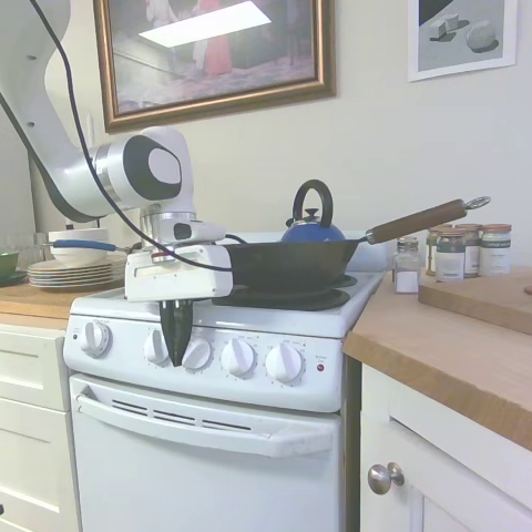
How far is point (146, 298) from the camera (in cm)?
67.9
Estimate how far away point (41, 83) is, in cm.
54.7
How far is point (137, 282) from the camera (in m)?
0.691
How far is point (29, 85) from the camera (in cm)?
52.1
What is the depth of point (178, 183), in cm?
60.1
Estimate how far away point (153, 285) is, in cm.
66.7
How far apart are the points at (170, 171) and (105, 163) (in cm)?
8.4
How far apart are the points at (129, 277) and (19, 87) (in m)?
0.313
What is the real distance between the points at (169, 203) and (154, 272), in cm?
11.2
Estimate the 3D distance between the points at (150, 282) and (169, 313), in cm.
5.7
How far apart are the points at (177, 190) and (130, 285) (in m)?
0.189
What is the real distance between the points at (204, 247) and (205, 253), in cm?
0.8
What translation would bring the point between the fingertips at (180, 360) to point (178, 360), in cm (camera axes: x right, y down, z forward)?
-0.1, -0.3, -1.4
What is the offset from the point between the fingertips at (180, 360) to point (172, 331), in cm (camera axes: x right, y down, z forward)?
-1.1, -4.4, -0.3
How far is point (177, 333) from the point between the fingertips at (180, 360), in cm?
4.5
